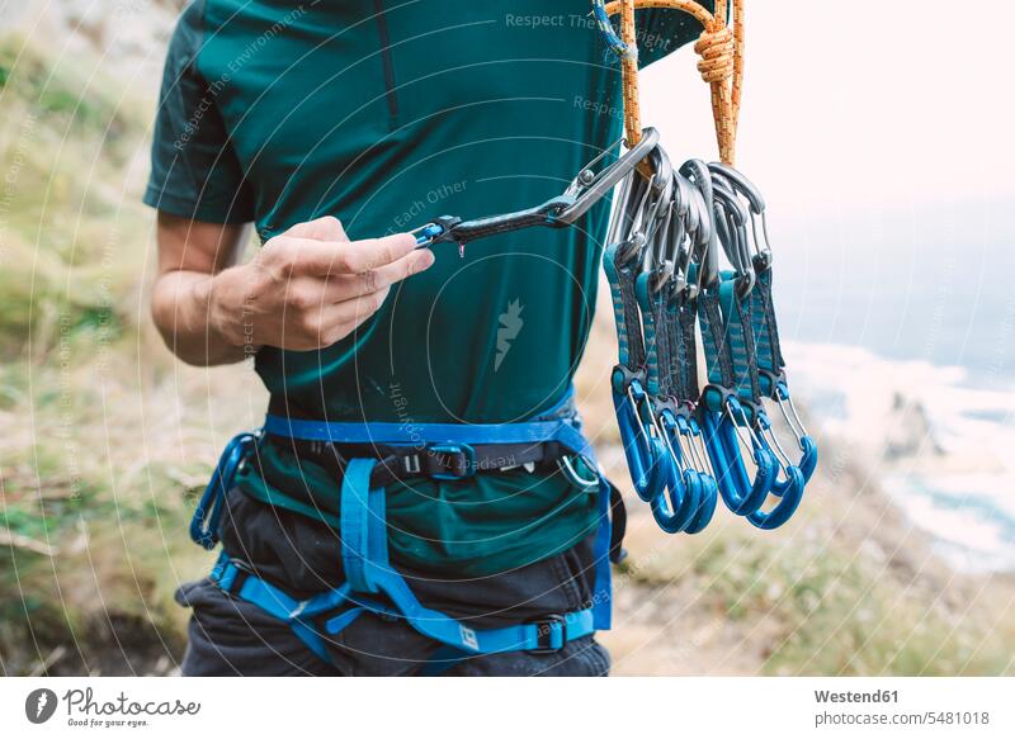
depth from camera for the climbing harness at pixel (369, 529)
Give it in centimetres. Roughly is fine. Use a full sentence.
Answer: From the lens, the climbing harness at pixel (369, 529) is about 120 cm away.
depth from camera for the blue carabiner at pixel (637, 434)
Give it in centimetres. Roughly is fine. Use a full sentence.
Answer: From the lens, the blue carabiner at pixel (637, 434) is about 108 cm away.
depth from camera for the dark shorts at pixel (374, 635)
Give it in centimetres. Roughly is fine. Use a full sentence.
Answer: From the lens, the dark shorts at pixel (374, 635) is about 124 cm away.
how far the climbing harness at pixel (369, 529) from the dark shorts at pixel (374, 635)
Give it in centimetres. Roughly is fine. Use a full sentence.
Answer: distance from the climbing harness at pixel (369, 529) to the dark shorts at pixel (374, 635) is roughly 10 cm
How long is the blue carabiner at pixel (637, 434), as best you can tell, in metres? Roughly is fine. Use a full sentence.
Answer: Measured along its longest side, the blue carabiner at pixel (637, 434) is about 0.10 m.
